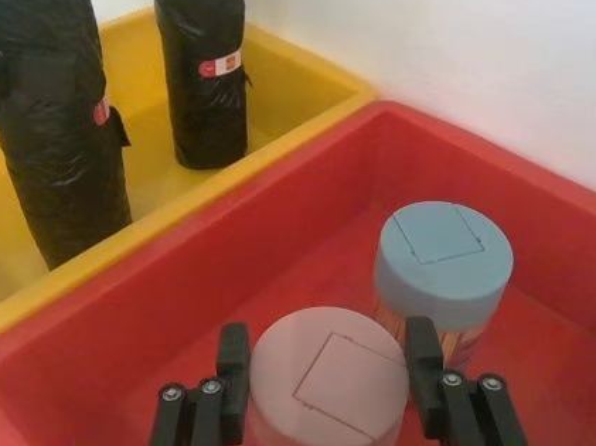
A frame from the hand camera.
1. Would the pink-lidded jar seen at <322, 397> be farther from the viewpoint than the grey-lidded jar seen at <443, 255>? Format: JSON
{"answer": false}
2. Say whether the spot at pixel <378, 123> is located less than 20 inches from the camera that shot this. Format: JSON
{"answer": true}
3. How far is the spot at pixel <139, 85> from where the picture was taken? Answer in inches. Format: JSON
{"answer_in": 14.9}
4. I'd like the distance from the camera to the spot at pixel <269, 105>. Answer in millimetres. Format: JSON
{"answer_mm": 354}
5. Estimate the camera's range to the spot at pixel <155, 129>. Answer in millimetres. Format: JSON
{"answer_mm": 377}
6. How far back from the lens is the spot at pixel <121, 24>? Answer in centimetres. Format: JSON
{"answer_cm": 35.2}
